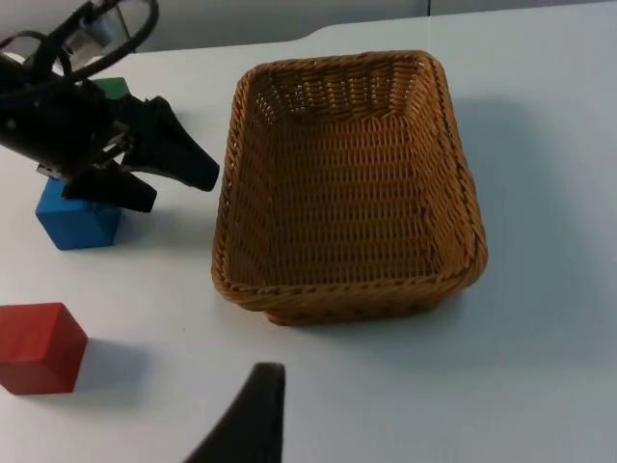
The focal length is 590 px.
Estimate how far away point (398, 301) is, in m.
0.422
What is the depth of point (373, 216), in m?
0.529
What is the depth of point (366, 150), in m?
0.586
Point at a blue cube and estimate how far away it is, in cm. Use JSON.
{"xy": [79, 224], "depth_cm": 51.6}
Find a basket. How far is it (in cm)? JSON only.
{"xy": [337, 289], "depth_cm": 40.0}
